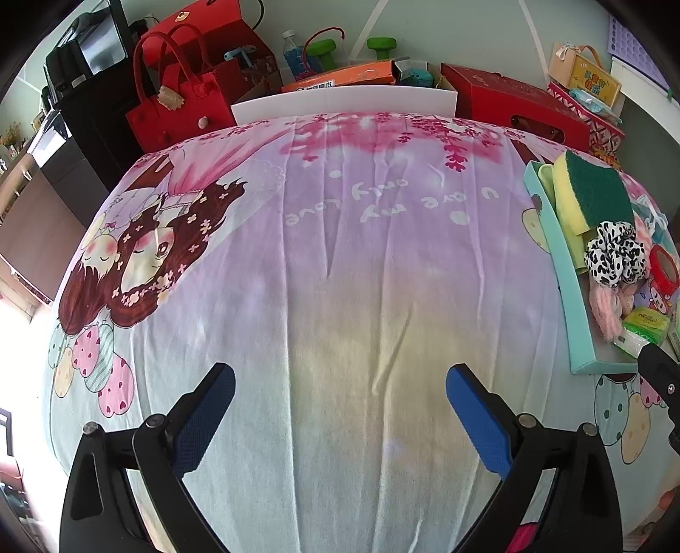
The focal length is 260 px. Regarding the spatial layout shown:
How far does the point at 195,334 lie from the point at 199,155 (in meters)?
0.318

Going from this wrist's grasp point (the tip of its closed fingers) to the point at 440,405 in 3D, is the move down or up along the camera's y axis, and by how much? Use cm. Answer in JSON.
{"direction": "down", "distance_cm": 3.3}

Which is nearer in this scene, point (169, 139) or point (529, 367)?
point (529, 367)

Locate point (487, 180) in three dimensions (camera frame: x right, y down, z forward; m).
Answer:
(0.165, -0.124, 0.236)

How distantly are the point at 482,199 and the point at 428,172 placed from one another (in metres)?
0.066

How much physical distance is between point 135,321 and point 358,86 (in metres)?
0.456

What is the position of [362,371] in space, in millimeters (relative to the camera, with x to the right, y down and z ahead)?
(15, 48, 156)

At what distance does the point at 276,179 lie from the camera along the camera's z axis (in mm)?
264

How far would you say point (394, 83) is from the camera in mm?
331

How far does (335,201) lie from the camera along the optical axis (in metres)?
0.235

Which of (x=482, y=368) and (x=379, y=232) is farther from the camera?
(x=379, y=232)

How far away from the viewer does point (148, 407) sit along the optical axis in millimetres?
151

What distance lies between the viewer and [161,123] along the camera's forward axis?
395 millimetres

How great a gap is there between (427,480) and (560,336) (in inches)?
5.65

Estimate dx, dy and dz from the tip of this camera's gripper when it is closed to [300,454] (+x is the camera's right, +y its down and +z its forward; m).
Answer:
(-0.023, 0.061, 0.002)

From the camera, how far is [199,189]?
0.912ft

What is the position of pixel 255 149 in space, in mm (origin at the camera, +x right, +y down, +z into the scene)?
(-116, -199, 310)

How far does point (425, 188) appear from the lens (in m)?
0.235

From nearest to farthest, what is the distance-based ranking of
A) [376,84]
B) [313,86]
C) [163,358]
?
[163,358]
[376,84]
[313,86]

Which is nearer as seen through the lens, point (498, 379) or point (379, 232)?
point (498, 379)

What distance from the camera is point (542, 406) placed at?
12.5 centimetres

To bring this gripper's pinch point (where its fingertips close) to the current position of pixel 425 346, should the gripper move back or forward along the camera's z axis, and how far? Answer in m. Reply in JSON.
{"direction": "forward", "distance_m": 0.028}

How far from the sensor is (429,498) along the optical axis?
0.363 feet

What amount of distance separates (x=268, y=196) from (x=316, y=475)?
0.810ft

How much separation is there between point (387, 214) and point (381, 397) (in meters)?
0.152

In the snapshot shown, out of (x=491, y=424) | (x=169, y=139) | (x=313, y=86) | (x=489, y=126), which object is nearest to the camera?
(x=491, y=424)

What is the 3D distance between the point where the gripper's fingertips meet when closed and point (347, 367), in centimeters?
3.0
